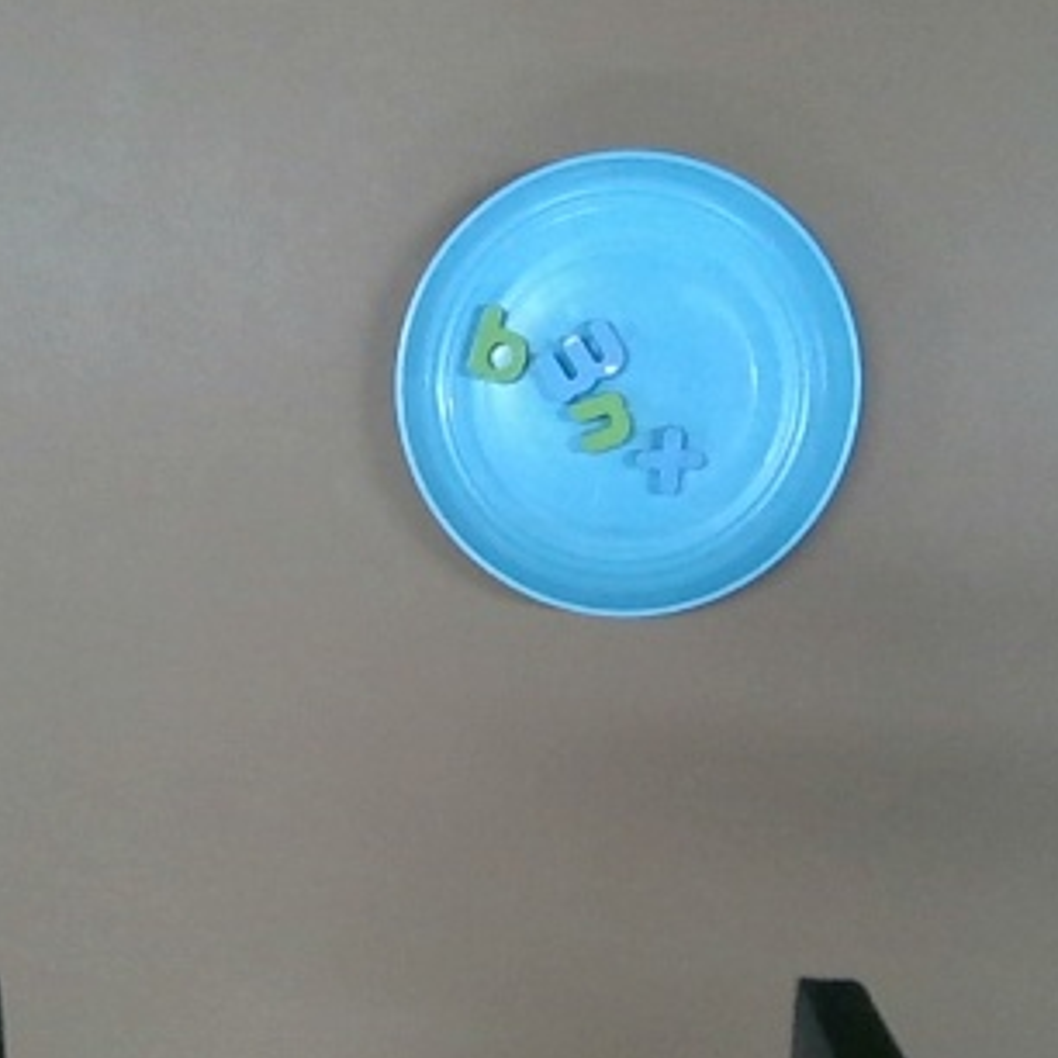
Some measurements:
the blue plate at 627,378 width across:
0.198 metres
